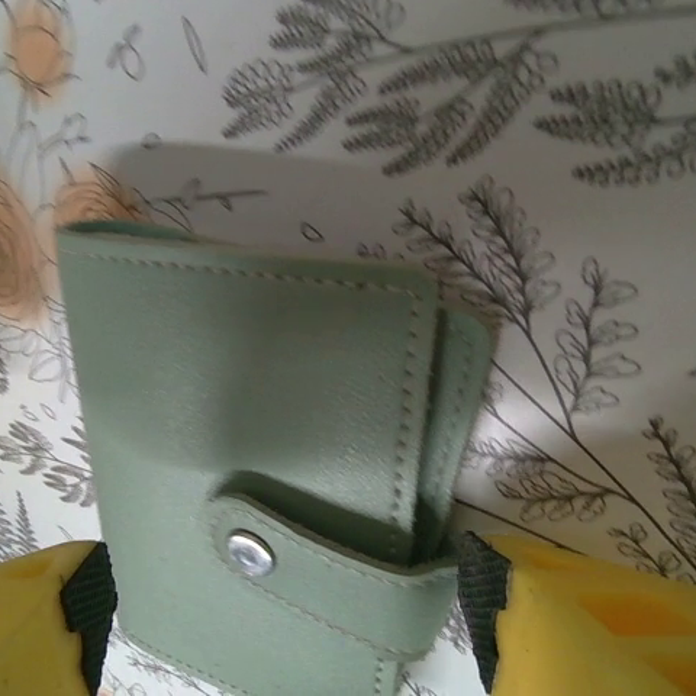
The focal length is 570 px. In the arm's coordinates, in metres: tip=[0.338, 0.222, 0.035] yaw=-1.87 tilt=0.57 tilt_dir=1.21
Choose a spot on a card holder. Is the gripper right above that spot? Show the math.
Card holder: at (247, 421)
Going straight down, the gripper lands at: (304, 541)
Error right in the picture ≈ -0.012 m
Error up in the picture ≈ 0.019 m
Picture right, in the arm's axes = (cos(yaw), sin(yaw)) = (cos(-1.87), sin(-1.87)) = (-0.295, -0.956)
Picture up, in the arm's axes = (-sin(yaw), cos(yaw)) = (0.956, -0.295)
Move = error right × picture right + error up × picture up = -0.012 × (-0.295, -0.956) + 0.019 × (0.956, -0.295) = (0.022, 0.006) m
Goal = tip + move = (0.338, 0.222) + (0.022, 0.006) = (0.360, 0.228) m
Length of the move = √(0.022² + 0.006²) = 0.023 m
Lined up (within 0.02 m)? 0.023 ≥ 0.02, so no
